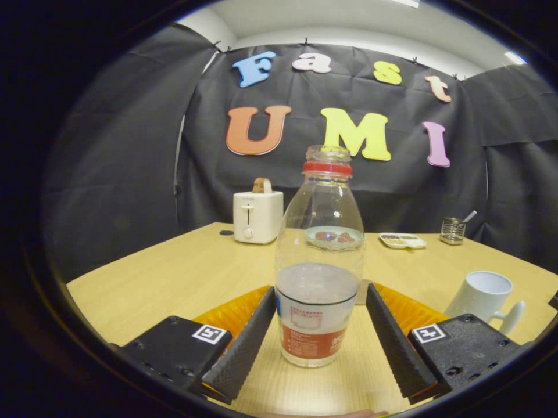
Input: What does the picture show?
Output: A gripper is positioned around a clear plastic bottle on a wooden table, with other tabletop items and colorful letters behind it.
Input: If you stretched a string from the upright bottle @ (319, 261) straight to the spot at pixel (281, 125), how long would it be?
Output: approximately 83.6 centimeters
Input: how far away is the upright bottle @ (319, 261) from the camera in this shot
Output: approximately 10.4 centimeters
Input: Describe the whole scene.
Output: A clear bottle partly filled with liquid stands between two gripper fingers on a light wooden table. A white toaster, a pale mug, a plate and a few other items sit around it. Behind the table, black fabric is decorated with colorful letters spelling "Fast UMI".
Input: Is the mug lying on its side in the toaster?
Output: No, the mug is on the table, away from the toaster.
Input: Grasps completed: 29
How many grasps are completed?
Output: 29 grasps
